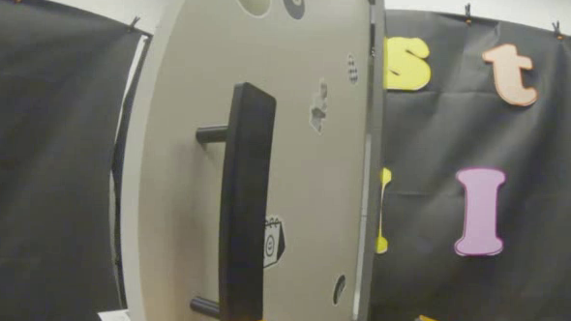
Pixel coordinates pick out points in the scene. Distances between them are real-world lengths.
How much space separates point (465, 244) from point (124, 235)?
920 millimetres

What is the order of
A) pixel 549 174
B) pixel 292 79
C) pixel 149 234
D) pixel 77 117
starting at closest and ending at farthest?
1. pixel 149 234
2. pixel 292 79
3. pixel 549 174
4. pixel 77 117

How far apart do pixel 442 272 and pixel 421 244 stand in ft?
0.41

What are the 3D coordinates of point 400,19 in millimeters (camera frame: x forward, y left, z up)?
(1009, -400, 630)

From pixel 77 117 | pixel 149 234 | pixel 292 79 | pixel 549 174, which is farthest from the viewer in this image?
pixel 77 117

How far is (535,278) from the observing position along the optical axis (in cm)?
66.0

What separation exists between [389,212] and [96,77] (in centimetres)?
130.9

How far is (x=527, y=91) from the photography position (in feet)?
2.56

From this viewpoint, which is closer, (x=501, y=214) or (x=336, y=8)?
(x=336, y=8)

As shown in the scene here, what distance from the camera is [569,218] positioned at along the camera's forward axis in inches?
25.56

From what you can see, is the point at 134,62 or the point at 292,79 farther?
the point at 134,62

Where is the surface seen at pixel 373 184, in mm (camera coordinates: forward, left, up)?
(422, -122, -37)

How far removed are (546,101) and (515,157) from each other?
27.7cm

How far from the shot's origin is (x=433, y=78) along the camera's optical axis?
0.92 m

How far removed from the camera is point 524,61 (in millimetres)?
799

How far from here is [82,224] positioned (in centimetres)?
103.0

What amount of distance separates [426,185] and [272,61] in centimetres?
77.4

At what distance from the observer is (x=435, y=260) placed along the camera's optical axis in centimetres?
80.6

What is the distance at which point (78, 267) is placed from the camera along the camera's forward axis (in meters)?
0.97

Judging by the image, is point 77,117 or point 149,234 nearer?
point 149,234

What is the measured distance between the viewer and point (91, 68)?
3.547 feet

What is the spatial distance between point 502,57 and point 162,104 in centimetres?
112.1

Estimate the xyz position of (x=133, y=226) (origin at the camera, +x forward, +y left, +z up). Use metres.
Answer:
(0.142, 0.079, -0.035)
